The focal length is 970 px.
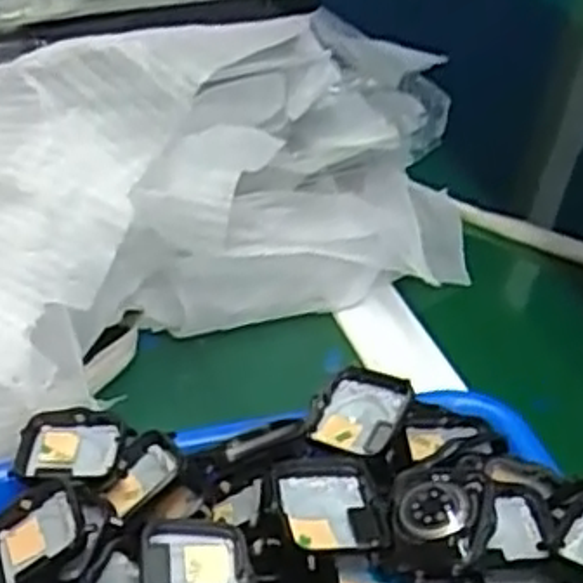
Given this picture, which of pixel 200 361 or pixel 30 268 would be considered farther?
pixel 200 361

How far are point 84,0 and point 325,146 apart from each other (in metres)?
0.14

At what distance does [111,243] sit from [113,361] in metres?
0.09

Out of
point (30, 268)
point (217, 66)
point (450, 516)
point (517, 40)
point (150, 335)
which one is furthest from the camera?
point (517, 40)

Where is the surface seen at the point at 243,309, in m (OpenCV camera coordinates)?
(-0.025, 0.010, 0.499)

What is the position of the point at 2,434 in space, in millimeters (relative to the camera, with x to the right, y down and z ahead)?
(-120, 59, 392)

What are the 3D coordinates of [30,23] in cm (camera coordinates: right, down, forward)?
(-11.0, -11.1, 41.9)

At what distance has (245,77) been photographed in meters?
0.45

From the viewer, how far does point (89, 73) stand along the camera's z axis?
419mm

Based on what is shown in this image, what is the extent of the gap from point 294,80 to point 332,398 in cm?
15.3

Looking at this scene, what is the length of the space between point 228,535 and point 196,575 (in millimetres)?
18

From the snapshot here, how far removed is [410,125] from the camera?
0.53 meters

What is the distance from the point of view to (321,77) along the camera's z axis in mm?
488

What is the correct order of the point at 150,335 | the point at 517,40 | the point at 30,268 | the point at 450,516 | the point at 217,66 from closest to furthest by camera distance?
the point at 450,516
the point at 30,268
the point at 217,66
the point at 150,335
the point at 517,40

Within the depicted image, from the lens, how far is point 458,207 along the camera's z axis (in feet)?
1.94

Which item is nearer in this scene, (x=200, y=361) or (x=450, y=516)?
(x=450, y=516)

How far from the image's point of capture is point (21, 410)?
0.39 meters

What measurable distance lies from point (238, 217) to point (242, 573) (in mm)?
194

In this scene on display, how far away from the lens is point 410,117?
20.81 inches

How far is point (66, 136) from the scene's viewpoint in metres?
0.41

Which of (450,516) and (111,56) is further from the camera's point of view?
(111,56)

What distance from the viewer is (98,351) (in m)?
0.47

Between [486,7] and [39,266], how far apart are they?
708 mm
